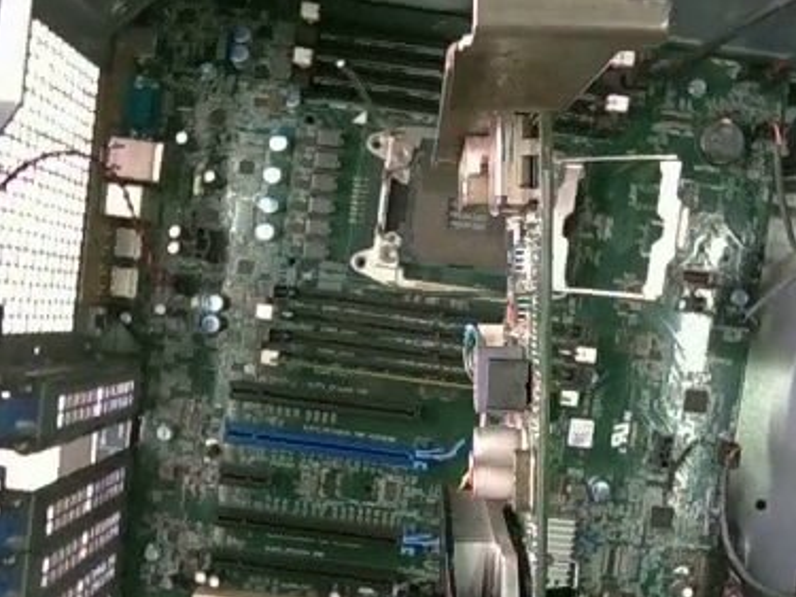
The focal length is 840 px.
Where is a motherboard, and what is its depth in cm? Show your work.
Location: (370, 345)
Edge pixels: (119, 324), (740, 386)
Size in the image = √((740 - 119)² + (386 - 324)²) = 624 px
True size ≈ 29.8 cm
Distance = focal length × true size / size in the image = 840 × 29.8 / 624 = 40.1 cm
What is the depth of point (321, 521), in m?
0.402
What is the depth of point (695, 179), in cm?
39.6
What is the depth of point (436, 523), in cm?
40.4
